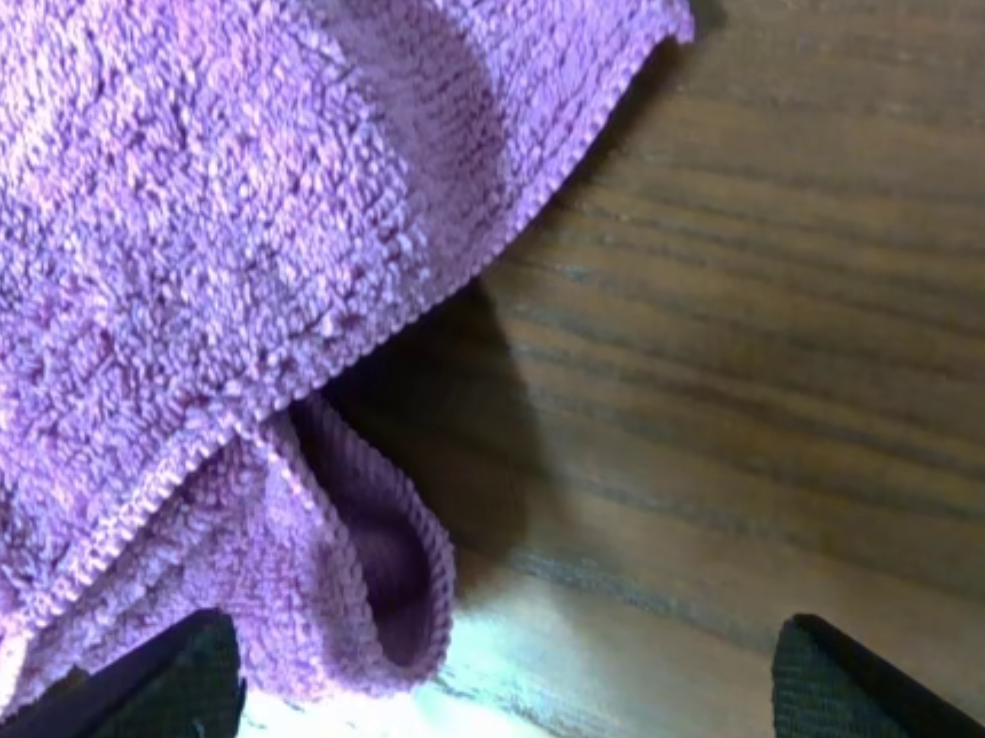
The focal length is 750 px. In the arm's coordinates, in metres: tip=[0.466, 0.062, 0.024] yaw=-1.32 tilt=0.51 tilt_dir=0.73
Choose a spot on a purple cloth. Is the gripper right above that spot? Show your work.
Purple cloth: pixel (136, 195)
Where the gripper would land: (549, 606)
Error right in the picture ≈ -0.052 m
Error up in the picture ≈ 0.064 m
Picture right, in the arm's axes = (cos(yaw), sin(yaw)) = (cos(-1.32), sin(-1.32)) = (0.248, -0.969)
Picture up, in the arm's axes = (-sin(yaw), cos(yaw)) = (0.969, 0.248)
Move = error right × picture right + error up × picture up = -0.052 × (0.248, -0.969) + 0.064 × (0.969, 0.248) = (0.049, 0.066) m
Goal = tip + move = (0.466, 0.062) + (0.049, 0.066) = (0.515, 0.128) m
Length of the move = √(0.049² + 0.066²) = 0.082 m
Lined up (within 0.02 m)? 0.082 ≥ 0.02, so no
